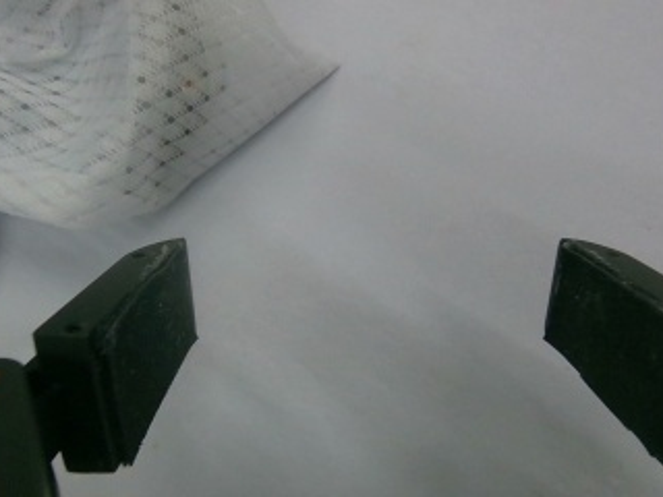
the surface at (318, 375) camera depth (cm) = 12.5
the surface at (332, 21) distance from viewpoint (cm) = 20.0
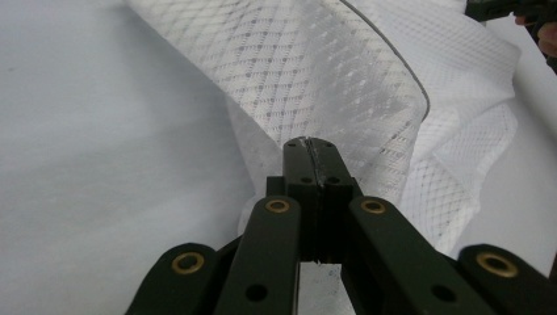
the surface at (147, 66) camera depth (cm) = 13.8
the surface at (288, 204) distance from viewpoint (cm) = 7.7
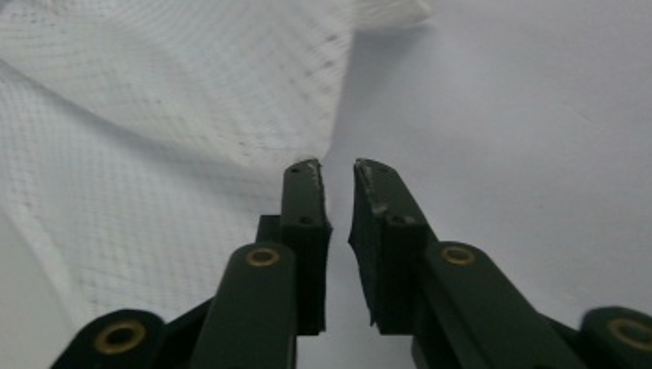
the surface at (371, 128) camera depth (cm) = 16.2
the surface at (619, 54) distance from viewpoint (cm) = 13.8
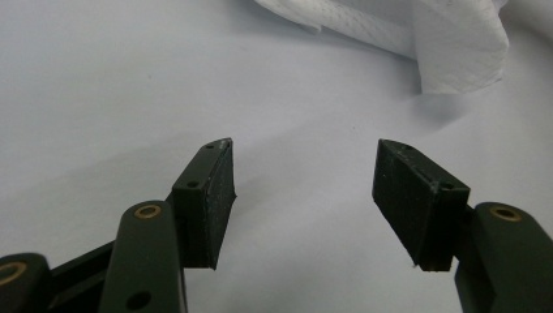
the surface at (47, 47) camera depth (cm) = 13.8
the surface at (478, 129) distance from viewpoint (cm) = 20.4
